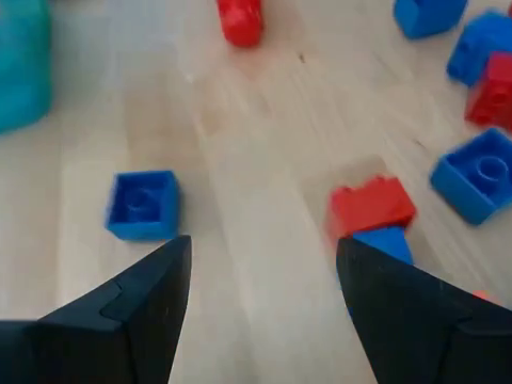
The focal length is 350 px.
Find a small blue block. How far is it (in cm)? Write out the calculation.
Position in the image: (485, 174)
Edge pixels: (466, 143), (509, 204)
Size in pixels = √((509 - 466)² + (204 - 143)²) = 75 px
True size ≈ 3.3 cm
Distance from the camera = focal length · true size / size in pixels = 350 · 3.3 / 75 = 15.4 cm
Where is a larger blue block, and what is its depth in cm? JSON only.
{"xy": [495, 33], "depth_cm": 17.8}
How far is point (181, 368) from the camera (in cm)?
15.6
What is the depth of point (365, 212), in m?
0.144
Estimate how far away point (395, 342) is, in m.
0.078
